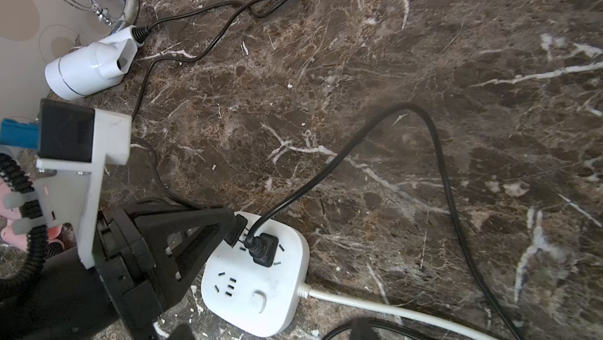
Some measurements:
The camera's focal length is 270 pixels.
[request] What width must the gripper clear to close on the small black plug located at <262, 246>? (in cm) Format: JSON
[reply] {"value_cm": 2.9}
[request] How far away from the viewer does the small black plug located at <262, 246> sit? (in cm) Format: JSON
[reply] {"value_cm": 24.6}
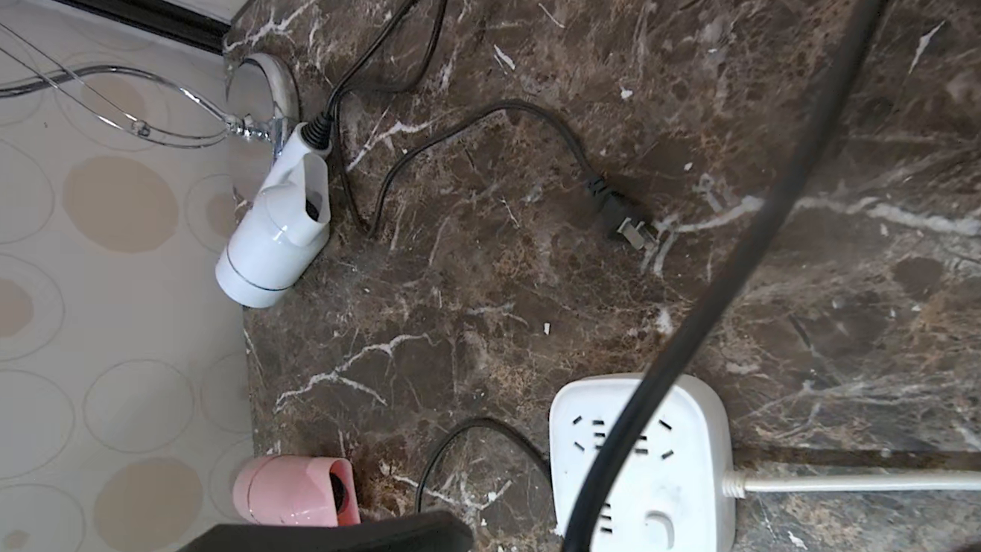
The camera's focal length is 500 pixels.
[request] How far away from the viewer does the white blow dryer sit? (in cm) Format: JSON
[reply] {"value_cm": 43.8}
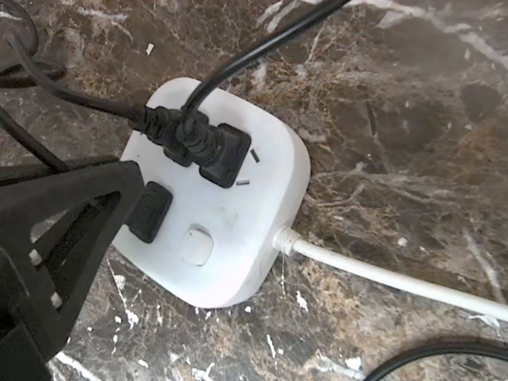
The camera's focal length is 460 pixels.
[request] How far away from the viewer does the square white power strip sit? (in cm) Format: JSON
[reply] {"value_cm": 22.2}
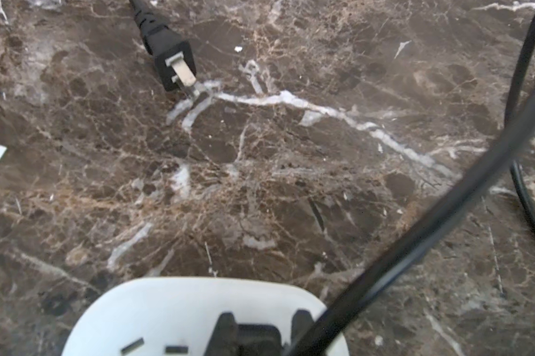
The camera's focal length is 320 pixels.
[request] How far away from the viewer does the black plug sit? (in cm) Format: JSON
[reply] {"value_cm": 14.7}
